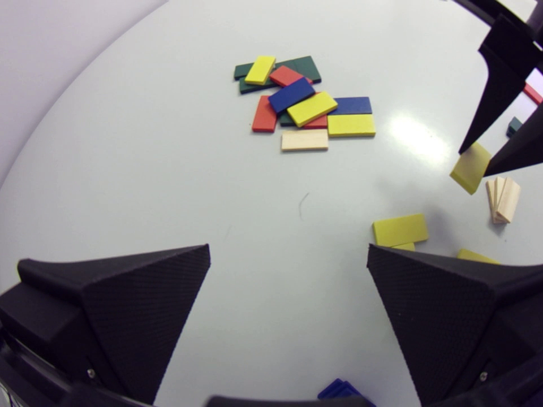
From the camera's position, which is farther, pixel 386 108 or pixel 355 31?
pixel 355 31

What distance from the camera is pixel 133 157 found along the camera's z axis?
0.846 ft

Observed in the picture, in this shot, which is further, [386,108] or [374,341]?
[386,108]

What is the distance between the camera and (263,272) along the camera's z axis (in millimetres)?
190

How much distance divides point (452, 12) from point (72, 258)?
2.144ft

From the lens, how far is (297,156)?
216 millimetres

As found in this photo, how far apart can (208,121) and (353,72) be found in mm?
161

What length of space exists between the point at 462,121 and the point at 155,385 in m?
0.30

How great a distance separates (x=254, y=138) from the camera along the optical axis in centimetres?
23.1

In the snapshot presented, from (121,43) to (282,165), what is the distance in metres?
0.47

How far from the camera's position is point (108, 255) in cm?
22.4

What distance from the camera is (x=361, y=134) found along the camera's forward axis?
207mm

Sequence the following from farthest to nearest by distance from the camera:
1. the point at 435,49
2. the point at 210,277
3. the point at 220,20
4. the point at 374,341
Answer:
the point at 220,20, the point at 435,49, the point at 210,277, the point at 374,341

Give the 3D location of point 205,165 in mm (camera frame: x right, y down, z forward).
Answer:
(-61, -34, 232)

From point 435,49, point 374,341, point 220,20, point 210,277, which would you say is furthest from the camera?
point 220,20

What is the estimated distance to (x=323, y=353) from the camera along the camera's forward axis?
16.1cm

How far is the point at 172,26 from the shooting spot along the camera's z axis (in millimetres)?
356

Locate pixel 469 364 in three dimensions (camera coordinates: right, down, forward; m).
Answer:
(0.046, 0.040, 0.038)

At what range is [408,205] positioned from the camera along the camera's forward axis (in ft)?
0.60

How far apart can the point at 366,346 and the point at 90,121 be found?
17.36 inches

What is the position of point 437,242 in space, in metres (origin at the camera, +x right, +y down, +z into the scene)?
(0.127, 0.033, 0.168)

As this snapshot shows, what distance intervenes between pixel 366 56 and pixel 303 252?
22.5cm
